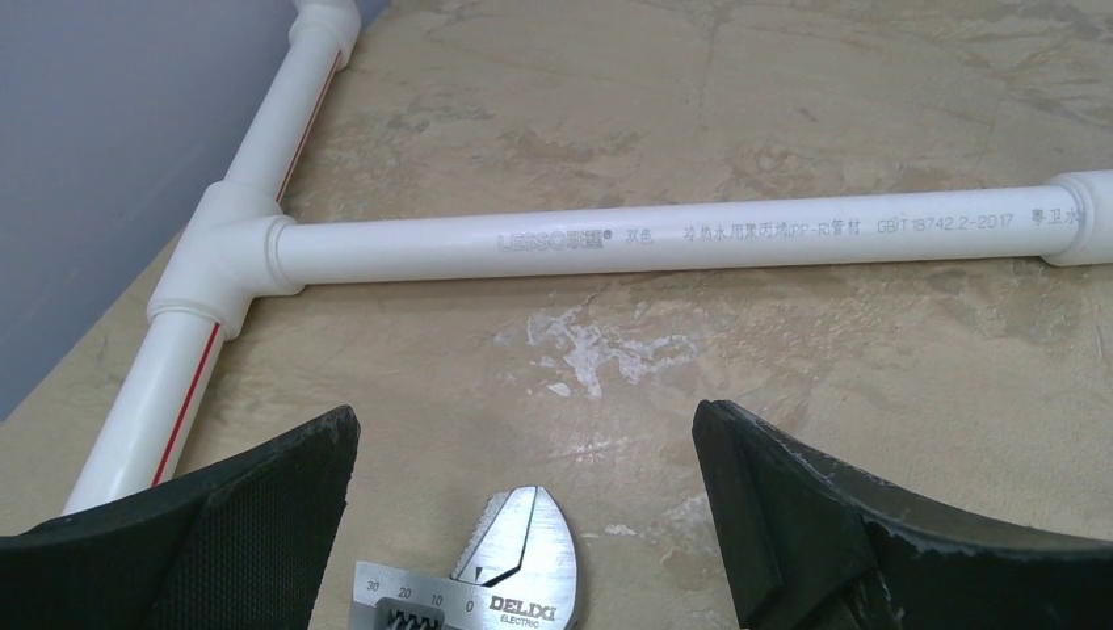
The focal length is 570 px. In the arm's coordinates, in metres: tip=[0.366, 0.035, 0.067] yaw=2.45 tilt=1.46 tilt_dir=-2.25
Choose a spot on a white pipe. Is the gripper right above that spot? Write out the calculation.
White pipe: pixel (1007, 222)
Where the gripper would land: (562, 482)
Offset right in the picture: about 0.160 m
Offset up in the picture: about 0.074 m
Picture right, in the arm's axes = (cos(yaw), sin(yaw)) = (cos(2.45), sin(2.45)) = (-0.770, 0.638)
Picture up, in the arm's axes = (-sin(yaw), cos(yaw)) = (-0.638, -0.770)
Move = offset right * picture right + offset up * picture up = 0.160 * (-0.770, 0.638) + 0.074 * (-0.638, -0.770) = (-0.170, 0.045) m
New position = tip + move = (0.366, 0.035) + (-0.170, 0.045) = (0.196, 0.080) m
Distance to move = sqrt((-0.170)^2 + 0.045^2) = 0.176 m
Lined up (within 0.02 m)? 0.176 >= 0.02, so no
